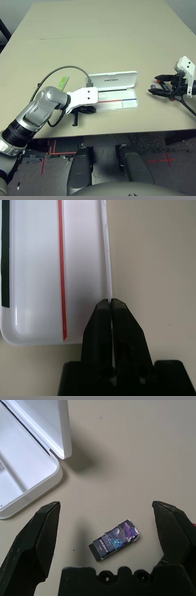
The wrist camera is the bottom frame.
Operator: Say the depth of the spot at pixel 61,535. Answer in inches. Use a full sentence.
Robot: The distance between the lens and the spot at pixel 61,535 is 5.9 in.
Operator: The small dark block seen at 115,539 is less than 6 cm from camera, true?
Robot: no
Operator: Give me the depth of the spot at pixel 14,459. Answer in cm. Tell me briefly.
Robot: The spot at pixel 14,459 sits 18.8 cm from the camera.
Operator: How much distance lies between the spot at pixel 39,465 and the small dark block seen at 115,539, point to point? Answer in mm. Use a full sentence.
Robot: The 3D distance between the spot at pixel 39,465 and the small dark block seen at 115,539 comes to 118 mm.
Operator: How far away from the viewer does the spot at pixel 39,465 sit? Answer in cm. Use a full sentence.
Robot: Seen from the camera, the spot at pixel 39,465 lies at a depth of 18.2 cm.
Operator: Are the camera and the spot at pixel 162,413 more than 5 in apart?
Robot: yes
